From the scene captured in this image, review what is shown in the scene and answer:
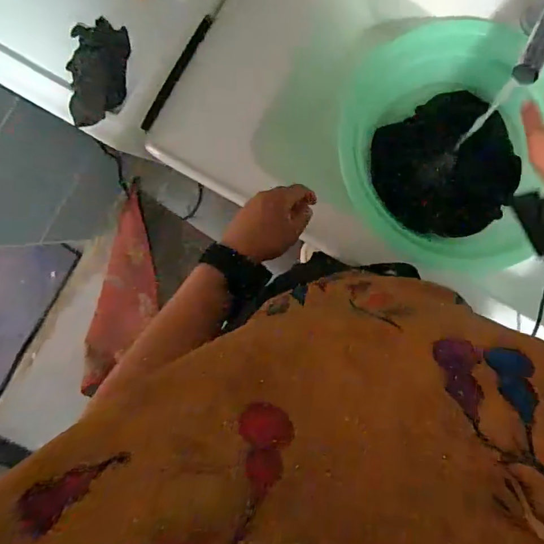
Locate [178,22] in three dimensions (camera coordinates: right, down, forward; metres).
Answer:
(-0.121, -0.336, 0.572)

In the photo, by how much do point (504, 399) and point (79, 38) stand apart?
2.093ft

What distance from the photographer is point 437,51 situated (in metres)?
0.570

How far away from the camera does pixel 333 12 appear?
1.837 feet

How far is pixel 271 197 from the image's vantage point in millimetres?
488

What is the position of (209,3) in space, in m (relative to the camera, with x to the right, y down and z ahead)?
(-0.082, -0.364, 0.568)

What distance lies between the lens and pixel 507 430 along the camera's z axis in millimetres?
177

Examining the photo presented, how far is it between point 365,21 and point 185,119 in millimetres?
287

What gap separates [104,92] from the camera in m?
0.585

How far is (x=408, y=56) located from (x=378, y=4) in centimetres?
8.2

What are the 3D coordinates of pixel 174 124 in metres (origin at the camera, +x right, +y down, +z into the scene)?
(-0.129, -0.209, 0.616)

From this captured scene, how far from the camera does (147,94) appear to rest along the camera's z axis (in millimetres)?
594

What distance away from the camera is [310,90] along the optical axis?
0.595 metres

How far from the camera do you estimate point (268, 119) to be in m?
0.600

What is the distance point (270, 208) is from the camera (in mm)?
489

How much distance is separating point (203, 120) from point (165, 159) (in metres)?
0.075
